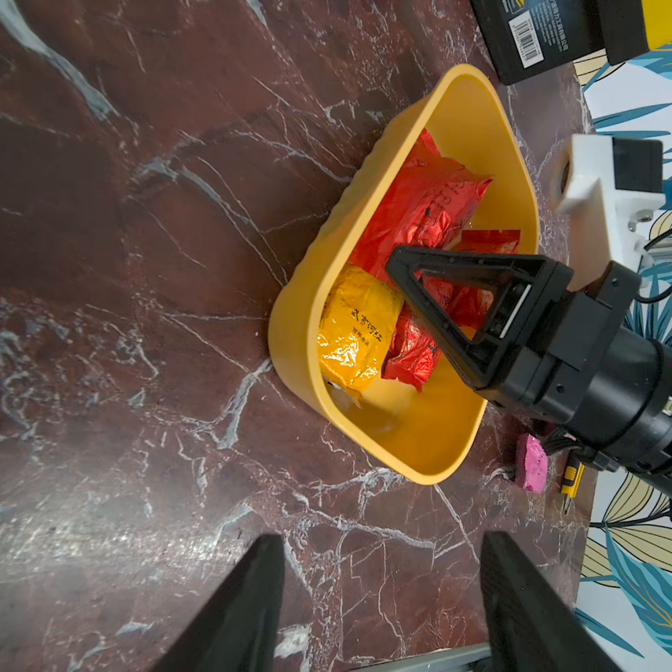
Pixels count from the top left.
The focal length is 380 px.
Q1. In this image, how far are the gripper's fingertips from the yellow tea bag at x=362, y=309?
A1. 13.9cm.

Q2. Please report the left/right offset of the red sachet at x=433, y=197 from the gripper.
A2. 3.4cm to the right.

Q3. Measured only along the gripper's pointing direction, how far away from the fingertips is the red sachet at x=433, y=197?
A3. 19.4cm.

